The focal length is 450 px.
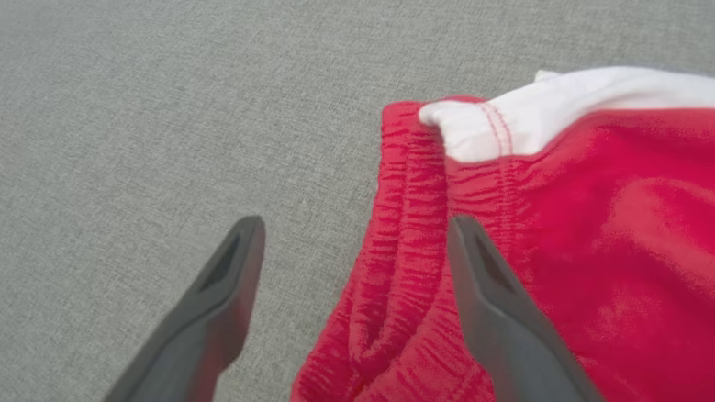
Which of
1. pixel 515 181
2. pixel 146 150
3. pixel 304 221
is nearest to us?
pixel 515 181

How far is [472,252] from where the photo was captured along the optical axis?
95 millimetres

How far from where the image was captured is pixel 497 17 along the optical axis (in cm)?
19.7

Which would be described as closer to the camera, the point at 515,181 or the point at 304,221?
the point at 515,181

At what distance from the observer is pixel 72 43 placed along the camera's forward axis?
0.29m

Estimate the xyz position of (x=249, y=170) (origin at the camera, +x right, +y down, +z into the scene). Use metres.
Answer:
(-0.047, -0.013, 0.192)

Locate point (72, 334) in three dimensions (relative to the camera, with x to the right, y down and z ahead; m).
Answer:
(-0.117, 0.055, 0.182)

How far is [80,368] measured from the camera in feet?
0.57

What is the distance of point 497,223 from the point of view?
0.12m

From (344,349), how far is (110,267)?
0.12m

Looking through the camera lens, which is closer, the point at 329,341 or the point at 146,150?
the point at 329,341

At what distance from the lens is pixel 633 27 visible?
176 millimetres

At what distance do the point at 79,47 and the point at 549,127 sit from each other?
301 mm

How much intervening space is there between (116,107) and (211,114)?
0.07 metres

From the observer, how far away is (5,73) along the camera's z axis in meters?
0.30

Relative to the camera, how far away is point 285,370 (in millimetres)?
150

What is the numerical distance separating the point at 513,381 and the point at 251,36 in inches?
8.59

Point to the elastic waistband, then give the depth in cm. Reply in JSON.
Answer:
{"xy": [403, 206], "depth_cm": 13.2}
